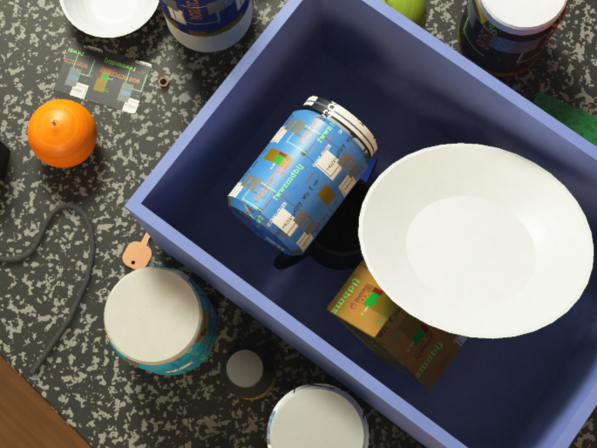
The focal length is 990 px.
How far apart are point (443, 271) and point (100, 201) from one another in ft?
1.164

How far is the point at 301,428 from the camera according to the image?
0.776 meters

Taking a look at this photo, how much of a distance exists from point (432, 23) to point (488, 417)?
1.272ft

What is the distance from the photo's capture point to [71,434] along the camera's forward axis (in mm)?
1670

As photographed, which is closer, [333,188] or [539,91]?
[333,188]

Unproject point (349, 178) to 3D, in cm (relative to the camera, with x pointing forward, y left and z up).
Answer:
(80.7, -4.2, 3.7)

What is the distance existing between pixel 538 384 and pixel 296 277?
24.3 centimetres

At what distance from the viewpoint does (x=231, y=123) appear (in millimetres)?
857

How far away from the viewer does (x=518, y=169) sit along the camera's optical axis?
0.818 meters

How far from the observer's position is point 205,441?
903 millimetres

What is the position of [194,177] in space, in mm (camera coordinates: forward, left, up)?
(865, 91, 41)

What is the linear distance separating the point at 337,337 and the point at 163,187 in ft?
0.757

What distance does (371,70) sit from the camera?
93.1cm

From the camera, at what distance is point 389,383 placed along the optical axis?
0.908 m

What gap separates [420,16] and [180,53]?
9.44 inches

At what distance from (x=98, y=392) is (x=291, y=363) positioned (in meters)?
0.181

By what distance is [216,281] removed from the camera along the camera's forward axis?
824mm

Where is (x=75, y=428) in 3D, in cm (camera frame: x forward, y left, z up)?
(90.6, 20.5, -18.8)

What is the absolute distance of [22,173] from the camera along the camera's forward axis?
0.956m
